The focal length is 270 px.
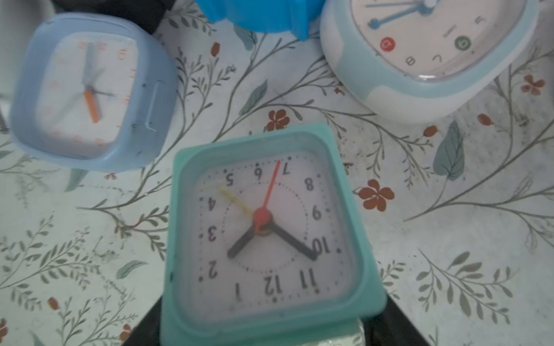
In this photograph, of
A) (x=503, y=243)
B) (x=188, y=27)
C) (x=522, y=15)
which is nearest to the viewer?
(x=522, y=15)

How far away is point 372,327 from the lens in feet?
0.28

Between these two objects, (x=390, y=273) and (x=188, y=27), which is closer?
(x=390, y=273)

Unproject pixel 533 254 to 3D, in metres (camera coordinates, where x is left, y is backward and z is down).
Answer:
(-0.141, -0.151, 0.041)

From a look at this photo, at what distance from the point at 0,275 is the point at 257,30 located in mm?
252

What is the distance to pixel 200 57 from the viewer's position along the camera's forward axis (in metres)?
0.19

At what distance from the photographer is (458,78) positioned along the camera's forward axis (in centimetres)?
12.6

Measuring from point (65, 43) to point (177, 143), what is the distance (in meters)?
0.10

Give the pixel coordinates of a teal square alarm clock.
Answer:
[265, 234]

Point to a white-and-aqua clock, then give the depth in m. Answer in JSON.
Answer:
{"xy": [430, 13], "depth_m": 0.137}

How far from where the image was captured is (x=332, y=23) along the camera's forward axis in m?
0.14

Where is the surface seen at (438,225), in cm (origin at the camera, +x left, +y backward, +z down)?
(-9.4, -15.9, 2.8)

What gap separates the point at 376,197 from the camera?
0.541ft

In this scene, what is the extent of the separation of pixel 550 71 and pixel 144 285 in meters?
0.28

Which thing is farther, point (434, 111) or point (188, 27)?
point (188, 27)

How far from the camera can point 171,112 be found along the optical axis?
0.603 feet

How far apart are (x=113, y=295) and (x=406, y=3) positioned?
0.25 meters

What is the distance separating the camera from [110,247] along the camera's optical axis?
190mm

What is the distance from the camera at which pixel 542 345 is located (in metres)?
0.15
